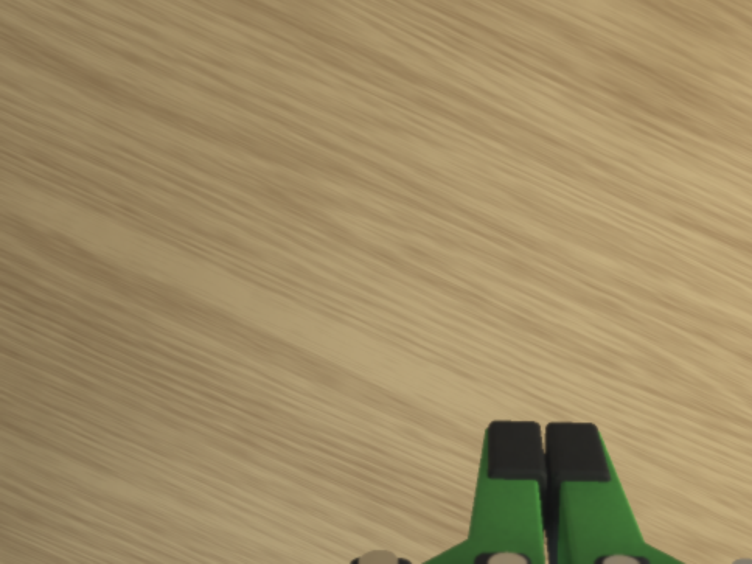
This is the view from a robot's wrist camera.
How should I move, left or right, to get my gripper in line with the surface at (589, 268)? right
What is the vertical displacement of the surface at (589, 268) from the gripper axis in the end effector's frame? 1.1 cm up
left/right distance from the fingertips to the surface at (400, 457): 3.4 cm to the left
